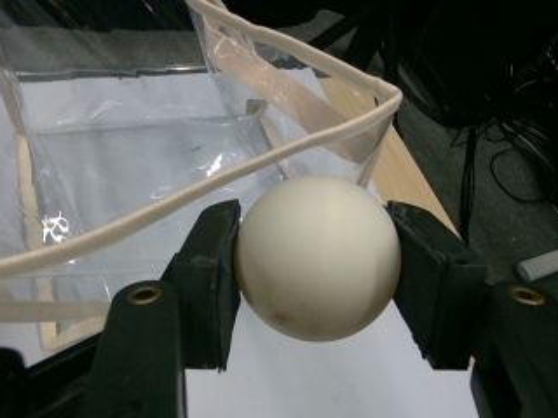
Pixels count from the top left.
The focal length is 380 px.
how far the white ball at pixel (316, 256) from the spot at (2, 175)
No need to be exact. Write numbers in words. thirty-six centimetres
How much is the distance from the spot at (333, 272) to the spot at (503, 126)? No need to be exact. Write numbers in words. one hundred seventy-seven centimetres
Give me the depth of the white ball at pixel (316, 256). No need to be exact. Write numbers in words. eight centimetres
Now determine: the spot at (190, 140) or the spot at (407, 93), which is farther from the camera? the spot at (407, 93)
